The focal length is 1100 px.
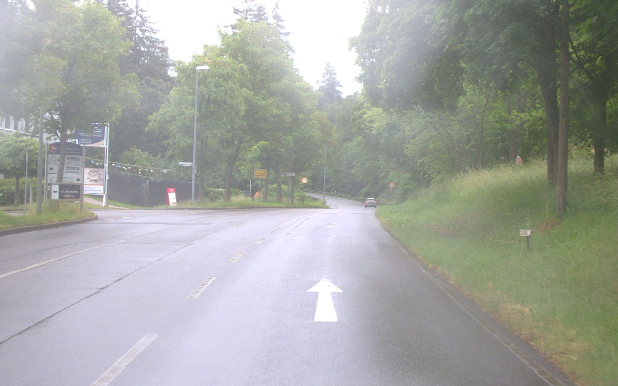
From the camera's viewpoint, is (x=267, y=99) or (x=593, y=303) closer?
(x=593, y=303)

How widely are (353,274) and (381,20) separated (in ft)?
53.2

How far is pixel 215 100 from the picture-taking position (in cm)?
7041

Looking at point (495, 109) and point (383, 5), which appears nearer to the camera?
point (383, 5)

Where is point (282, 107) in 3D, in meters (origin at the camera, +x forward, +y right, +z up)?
(77.87, -1.76, 5.75)

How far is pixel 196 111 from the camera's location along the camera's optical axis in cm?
6800

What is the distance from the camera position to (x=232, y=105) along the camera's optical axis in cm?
7061

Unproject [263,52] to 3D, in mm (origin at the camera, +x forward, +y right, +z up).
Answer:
(78916, -3096, 9712)

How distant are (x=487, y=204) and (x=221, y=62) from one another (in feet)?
106

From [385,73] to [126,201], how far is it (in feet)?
132

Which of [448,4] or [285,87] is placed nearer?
[448,4]

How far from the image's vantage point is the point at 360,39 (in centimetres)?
3374

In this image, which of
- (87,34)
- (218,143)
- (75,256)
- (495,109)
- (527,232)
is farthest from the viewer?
(218,143)

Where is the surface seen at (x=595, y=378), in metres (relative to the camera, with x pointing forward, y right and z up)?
(8.44, 2.21, -1.44)

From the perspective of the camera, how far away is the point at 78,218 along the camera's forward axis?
35.8 meters

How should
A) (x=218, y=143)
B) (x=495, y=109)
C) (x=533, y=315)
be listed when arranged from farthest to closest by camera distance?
(x=218, y=143), (x=495, y=109), (x=533, y=315)

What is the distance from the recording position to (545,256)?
1952cm

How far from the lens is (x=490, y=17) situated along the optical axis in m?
22.7

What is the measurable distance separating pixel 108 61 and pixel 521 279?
31.3 m

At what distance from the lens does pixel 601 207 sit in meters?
23.4

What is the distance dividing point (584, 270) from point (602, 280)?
1937mm

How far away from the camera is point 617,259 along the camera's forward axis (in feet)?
57.0

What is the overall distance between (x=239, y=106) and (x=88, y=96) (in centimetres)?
3078
